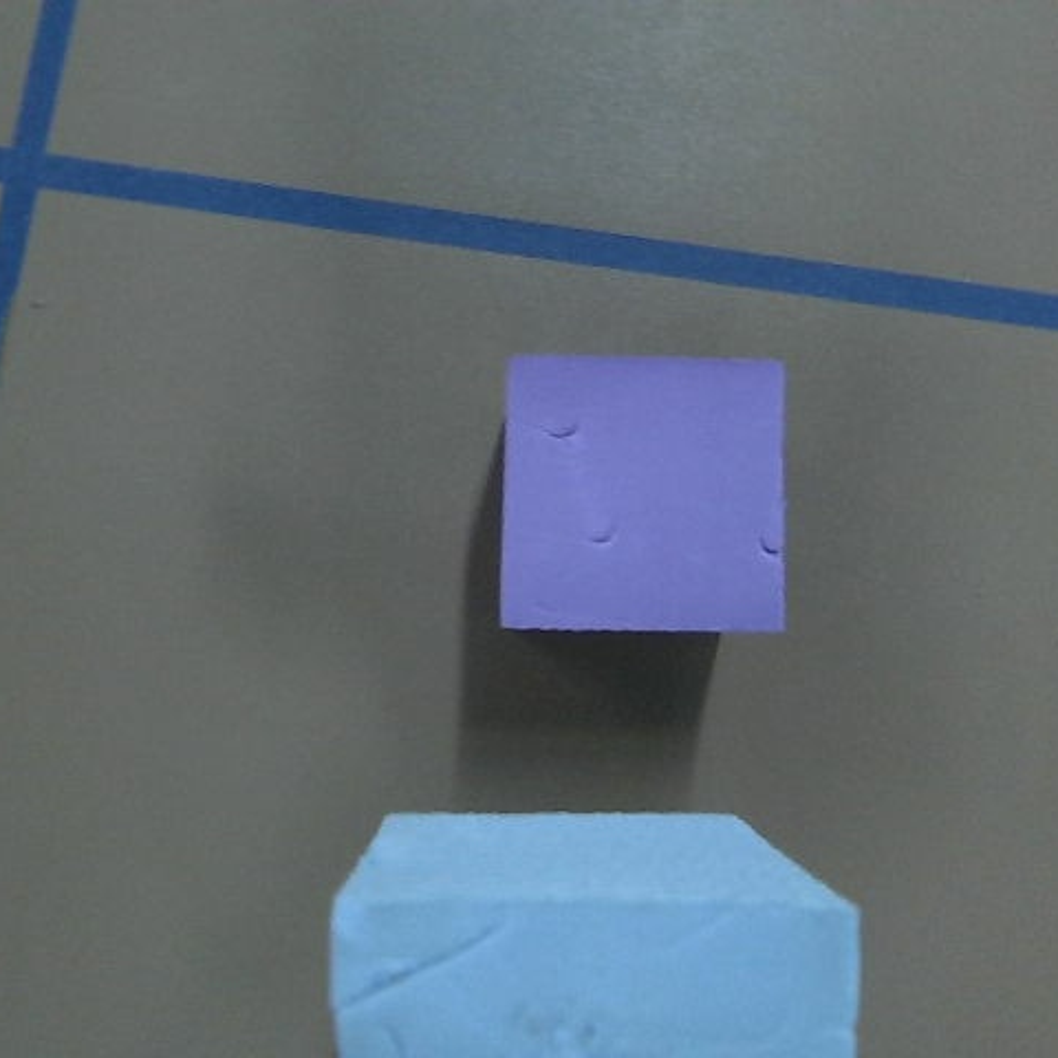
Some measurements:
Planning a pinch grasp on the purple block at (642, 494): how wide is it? About 0.057 meters
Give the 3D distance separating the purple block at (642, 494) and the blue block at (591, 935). About 0.107 meters
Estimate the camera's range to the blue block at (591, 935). About 0.114 meters
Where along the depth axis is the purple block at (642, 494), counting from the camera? About 0.205 meters
